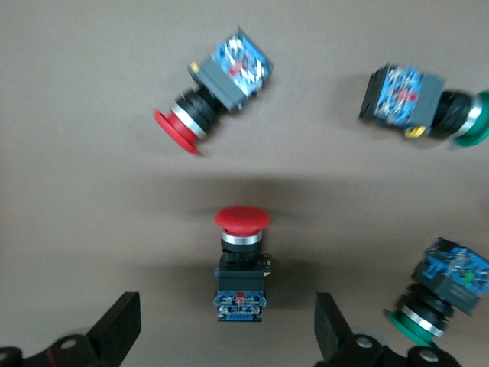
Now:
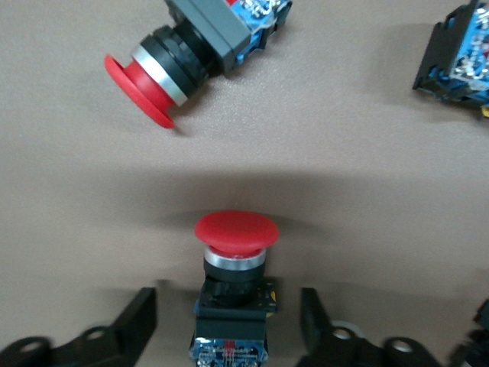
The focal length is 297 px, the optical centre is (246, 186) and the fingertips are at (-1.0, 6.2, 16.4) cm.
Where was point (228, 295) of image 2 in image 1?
[238, 262]
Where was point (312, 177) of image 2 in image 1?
[292, 180]
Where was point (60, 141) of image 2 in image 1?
[118, 162]
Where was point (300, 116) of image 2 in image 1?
[282, 139]
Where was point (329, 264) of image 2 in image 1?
[308, 241]
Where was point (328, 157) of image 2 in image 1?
[303, 166]
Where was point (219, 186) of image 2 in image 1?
[229, 190]
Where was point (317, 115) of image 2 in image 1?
[294, 139]
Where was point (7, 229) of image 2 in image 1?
[81, 225]
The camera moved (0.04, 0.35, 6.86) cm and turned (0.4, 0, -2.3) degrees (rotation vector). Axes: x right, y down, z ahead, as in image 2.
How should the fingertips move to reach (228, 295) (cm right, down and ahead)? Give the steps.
Match in image 1: (238, 262)
Lens distortion: small
Without the rotation = (238, 262) rotated by (-0.4, 0, 2.3) degrees = (235, 264)
Disparity in y = 264 − 295 = -31 px
Pixels from centre = 264 − 186 = 78 px
Depth = (focal length × move down − pixels from centre × move ahead) / disparity = (297 × 0.35 − 78 × 6.86) / (-31) = (103.95 − 535.08) / (-31) = -431.13 / (-31) = 13.9 cm
Right of the camera = (x − centre x) × depth / focal length = (228 − 246) × 13.9 / 297 = -0.8 cm
Down from the camera = (y − centre y) × depth / focal length = (295 − 186) × 13.9 / 297 = 5.1 cm
From the fingertips = (right, down, depth) − fingertips = (-0.8, 5.1, 13.9) − (-1.0, 6.2, 16.4) = (0.2, -1.1, -2.5) cm
Between the fingers? maybe
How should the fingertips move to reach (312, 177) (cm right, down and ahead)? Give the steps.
Match in image 1: (292, 180)
Lens distortion: small
Without the rotation = (292, 180) rotated by (-0.4, 0, 2.3) degrees = (292, 184)
Disparity in x = 292 − 312 = -20 px
Pixels from centre = 292 − 246 = 46 px
Depth = (focal length × move right − pixels from centre × move ahead) / disparity = (297 × 0.04 − 46 × 6.86) / (-20) = (11.88 − 315.56) / (-20) = -303.68 / (-20) = 15.2 cm
Right of the camera = (x − centre x) × depth / focal length = (312 − 246) × 15.2 / 297 = 3.4 cm
Down from the camera = (y − centre y) × depth / focal length = (177 − 186) × 15.2 / 297 = -0.5 cm
From the fingertips = (right, down, depth) − fingertips = (3.4, -0.5, 15.2) − (-1.0, 6.2, 16.4) = (4.4, -6.7, -1.2) cm
Between the fingers? no
